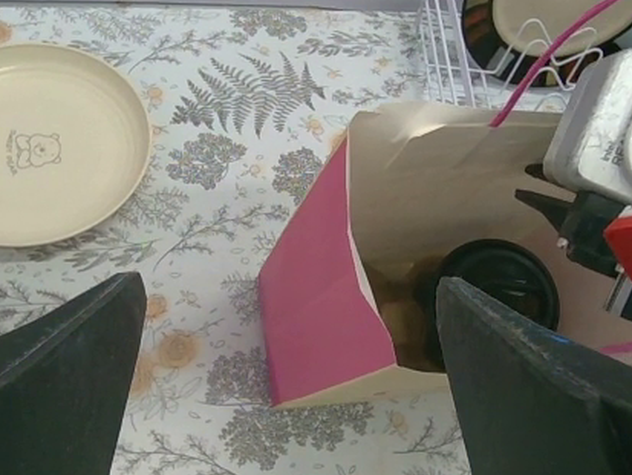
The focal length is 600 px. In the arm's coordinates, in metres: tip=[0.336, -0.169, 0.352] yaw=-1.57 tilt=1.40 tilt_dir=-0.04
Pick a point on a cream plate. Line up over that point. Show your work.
Cream plate: at (22, 144)
Where the gripper would land: (187, 466)
Offset right in the image: about -0.164 m
Offset up in the image: about 0.247 m
Image right, in the arm's axes = (cos(yaw), sin(yaw)) = (cos(-1.57), sin(-1.57)) = (0.001, -1.000)
Image up, in the arm's axes = (-sin(yaw), cos(yaw)) = (1.000, 0.001)
Move = offset right * image right + offset up * image up = -0.164 * (0.001, -1.000) + 0.247 * (1.000, 0.001) = (0.247, 0.164) m
Target = tip + move = (0.336, -0.169) + (0.247, 0.164) = (0.583, -0.005) m
Distance to move = sqrt(0.247^2 + 0.164^2) = 0.296 m
Already lined up (within 0.02 m)? 0.296 >= 0.02, so no
